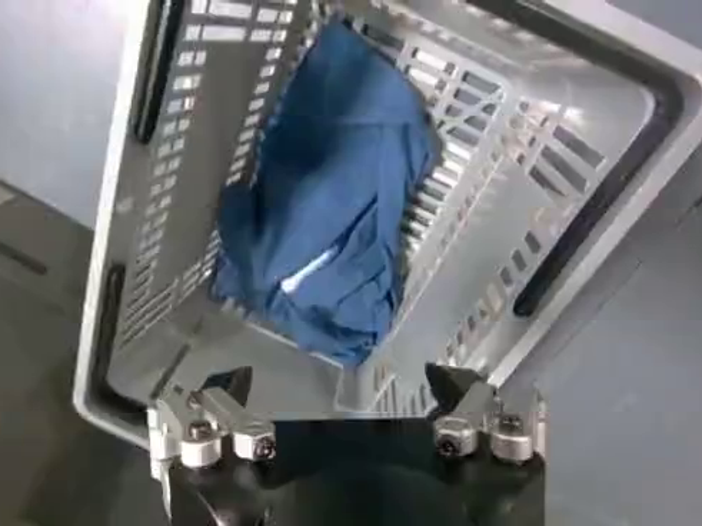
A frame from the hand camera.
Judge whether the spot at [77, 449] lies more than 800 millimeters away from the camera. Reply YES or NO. NO
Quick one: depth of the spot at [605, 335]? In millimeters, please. Maybe 530 millimeters.
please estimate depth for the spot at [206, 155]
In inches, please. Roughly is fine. 15 inches from the camera.
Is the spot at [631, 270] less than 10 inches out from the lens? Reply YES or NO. NO
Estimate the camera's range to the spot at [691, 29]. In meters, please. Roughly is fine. I'd estimate 0.40 meters.
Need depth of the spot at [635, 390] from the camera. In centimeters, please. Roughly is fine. The depth is 56 centimeters.
